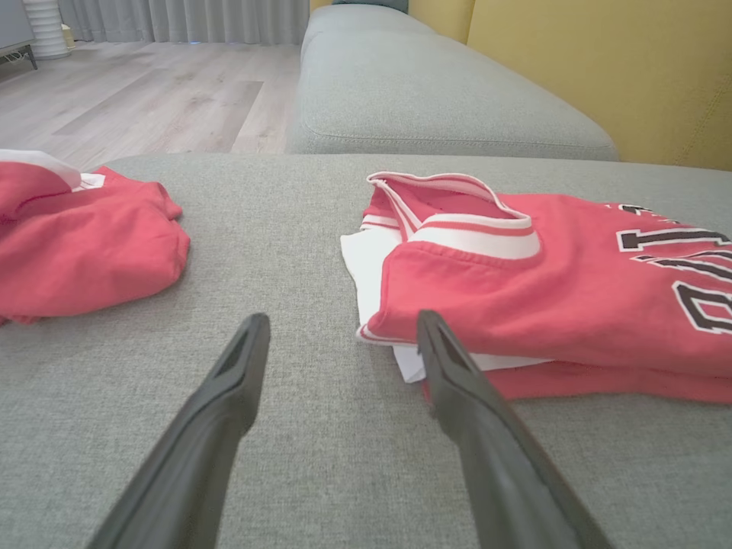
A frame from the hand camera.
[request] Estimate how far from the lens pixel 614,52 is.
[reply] about 71.6 cm
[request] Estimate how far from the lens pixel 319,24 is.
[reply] about 166.4 cm
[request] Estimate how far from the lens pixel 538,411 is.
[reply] about 17.6 cm
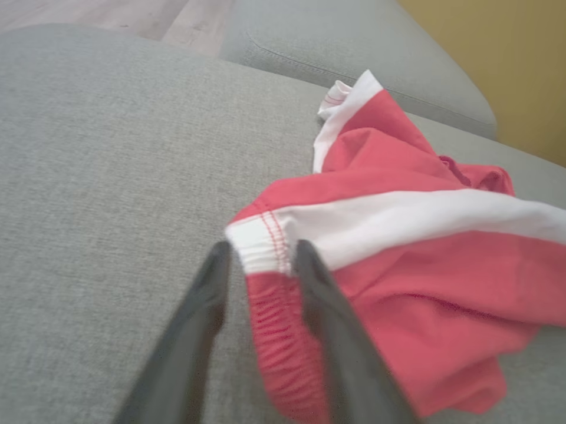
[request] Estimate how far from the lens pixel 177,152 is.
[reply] about 18.4 cm
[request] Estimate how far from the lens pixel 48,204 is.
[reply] about 13.6 cm
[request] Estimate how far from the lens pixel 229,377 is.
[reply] about 11.4 cm
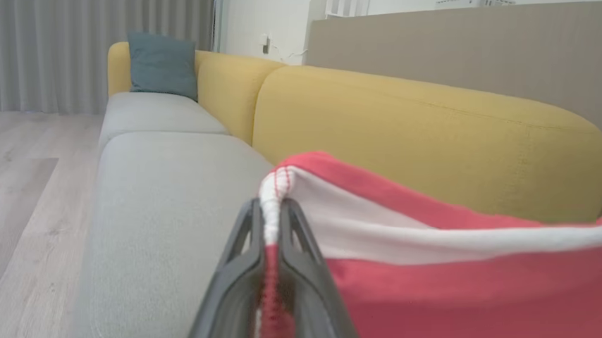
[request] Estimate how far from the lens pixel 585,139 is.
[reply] about 60.3 cm
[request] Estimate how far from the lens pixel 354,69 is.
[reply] about 141.0 cm
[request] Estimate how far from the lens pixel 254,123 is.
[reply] about 149.9 cm
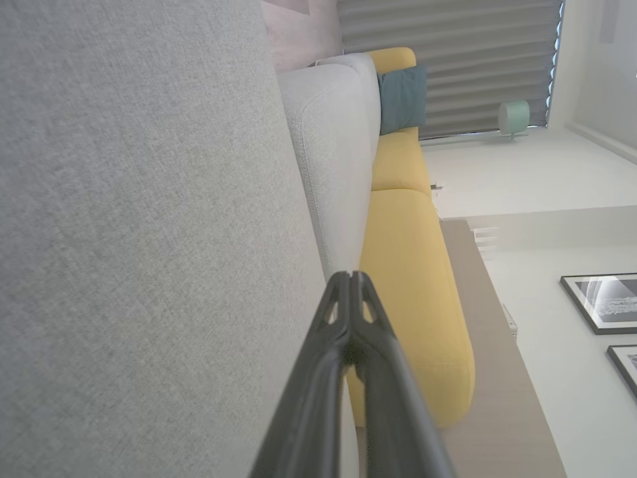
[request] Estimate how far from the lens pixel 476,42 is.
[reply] about 309.8 cm
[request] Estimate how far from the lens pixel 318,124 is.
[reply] about 65.2 cm
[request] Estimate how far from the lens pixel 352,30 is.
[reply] about 323.8 cm
